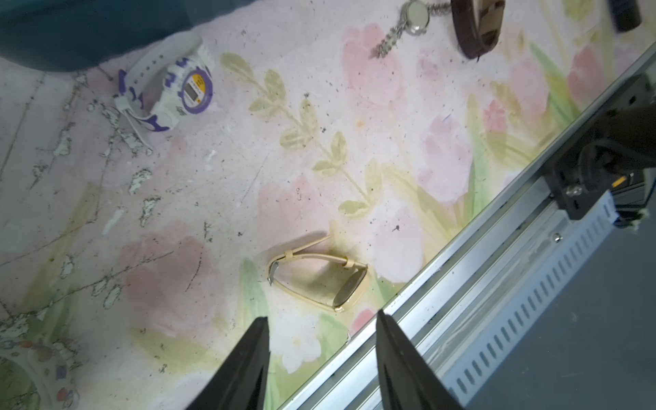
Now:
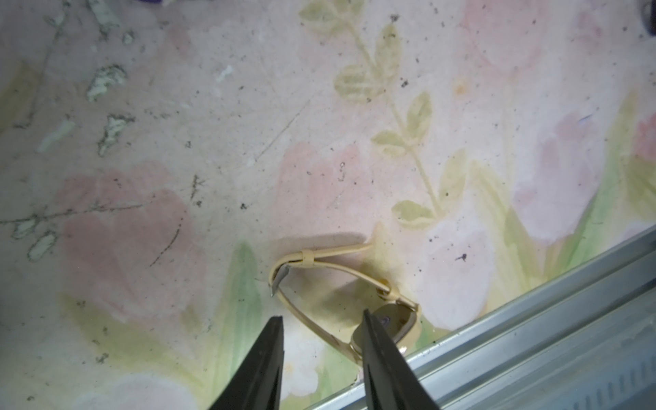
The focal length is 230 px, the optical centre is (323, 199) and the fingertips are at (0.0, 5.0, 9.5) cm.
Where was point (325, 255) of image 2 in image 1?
[299, 249]
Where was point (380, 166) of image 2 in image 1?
[323, 183]
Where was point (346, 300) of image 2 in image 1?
[324, 279]
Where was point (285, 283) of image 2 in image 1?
[279, 276]
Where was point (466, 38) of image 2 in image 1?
[354, 94]
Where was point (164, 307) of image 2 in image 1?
[200, 318]
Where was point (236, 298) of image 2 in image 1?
[248, 299]
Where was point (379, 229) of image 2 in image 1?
[334, 224]
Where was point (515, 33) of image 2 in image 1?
[383, 82]
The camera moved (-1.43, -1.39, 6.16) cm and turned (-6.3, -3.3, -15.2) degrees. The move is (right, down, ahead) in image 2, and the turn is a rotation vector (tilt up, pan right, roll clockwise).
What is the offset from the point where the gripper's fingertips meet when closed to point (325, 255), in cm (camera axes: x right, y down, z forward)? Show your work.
In image 1: (299, 249)
Lens distortion: small
With the camera's turn undone = (299, 249) rotated by (6.3, 3.3, 15.2) degrees = (304, 217)
Shift in y = 217 − 255 = -38 px
Pixels from centre = 217 − 199 = 18 px
Depth = (focal length × move down − pixels from centre × move ahead) / shift = (230 × (-1.39) − 18 × 6.16) / (-38) = (-319.7 − 110.88) / (-38) = -430.58 / (-38) = 11.3 cm
Right of the camera ≈ 0.1 cm
Down from the camera ≈ 2.6 cm
From the fingertips = (right, down, depth) − fingertips = (0.1, 2.6, 11.3) − (0.0, 5.0, 9.5) = (0.1, -2.4, 1.8) cm
Between the fingers? no
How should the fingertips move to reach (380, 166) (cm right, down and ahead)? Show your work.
In image 1: (323, 183)
Lens distortion: small
With the camera's turn undone = (323, 183) rotated by (6.3, 3.3, 15.2) degrees = (344, 160)
Shift in x = 344 − 380 = -36 px
Pixels from centre = 344 − 323 = 21 px
Depth = (focal length × move right − pixels from centre × move ahead) / shift = (230 × (-1.43) − 21 × 6.16) / (-36) = (-328.9 − 129.36) / (-36) = -458.26 / (-36) = 12.7 cm
Right of the camera = (x − centre x) × depth / focal length = (380 − 323) × 12.7 / 230 = 3.1 cm
Down from the camera = (y − centre y) × depth / focal length = (166 − 199) × 12.7 / 230 = -1.8 cm
From the fingertips = (right, down, depth) − fingertips = (3.1, -1.8, 12.7) − (0.0, 5.0, 9.5) = (3.1, -6.8, 3.2) cm
Between the fingers? no
